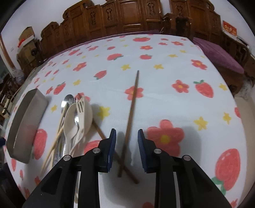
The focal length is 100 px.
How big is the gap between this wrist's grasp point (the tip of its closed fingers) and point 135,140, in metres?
0.014

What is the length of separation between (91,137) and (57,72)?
0.364m

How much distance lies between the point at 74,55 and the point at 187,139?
1.788ft

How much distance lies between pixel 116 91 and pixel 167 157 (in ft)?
0.495

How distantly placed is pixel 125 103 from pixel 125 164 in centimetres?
9.9

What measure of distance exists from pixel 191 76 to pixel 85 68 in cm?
30.1

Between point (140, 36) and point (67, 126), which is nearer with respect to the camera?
point (67, 126)

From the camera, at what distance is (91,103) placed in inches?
7.26

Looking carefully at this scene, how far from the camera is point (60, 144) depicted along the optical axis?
14.3 cm

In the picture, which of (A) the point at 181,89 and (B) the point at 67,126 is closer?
(B) the point at 67,126

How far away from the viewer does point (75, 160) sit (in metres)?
0.070

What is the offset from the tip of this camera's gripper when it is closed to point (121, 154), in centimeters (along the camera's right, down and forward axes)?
(-0.9, 2.6, -0.7)

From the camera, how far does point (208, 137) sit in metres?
0.108

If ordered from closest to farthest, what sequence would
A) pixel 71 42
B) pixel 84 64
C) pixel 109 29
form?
pixel 84 64, pixel 109 29, pixel 71 42

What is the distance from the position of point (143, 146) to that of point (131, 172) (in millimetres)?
49

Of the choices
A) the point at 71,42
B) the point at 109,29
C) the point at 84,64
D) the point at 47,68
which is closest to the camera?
the point at 84,64

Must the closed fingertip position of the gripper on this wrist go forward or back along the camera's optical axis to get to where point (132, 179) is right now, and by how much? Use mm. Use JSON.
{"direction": "back", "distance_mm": 29}

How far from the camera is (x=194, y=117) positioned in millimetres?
132

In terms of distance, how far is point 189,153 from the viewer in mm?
105

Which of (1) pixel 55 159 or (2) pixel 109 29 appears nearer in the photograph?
(1) pixel 55 159

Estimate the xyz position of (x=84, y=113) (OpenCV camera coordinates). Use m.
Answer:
(-0.065, 0.009, 0.140)

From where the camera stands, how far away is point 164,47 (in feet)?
0.941

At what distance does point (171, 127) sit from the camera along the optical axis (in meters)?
0.131

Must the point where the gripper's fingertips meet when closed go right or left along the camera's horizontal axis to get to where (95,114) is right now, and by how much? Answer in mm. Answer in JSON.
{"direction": "left", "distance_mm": 56}

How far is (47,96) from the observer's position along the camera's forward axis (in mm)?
241

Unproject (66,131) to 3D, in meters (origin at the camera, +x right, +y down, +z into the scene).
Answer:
(-0.103, 0.039, 0.141)

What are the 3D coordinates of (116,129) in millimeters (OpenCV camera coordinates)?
(-15, 32, 146)
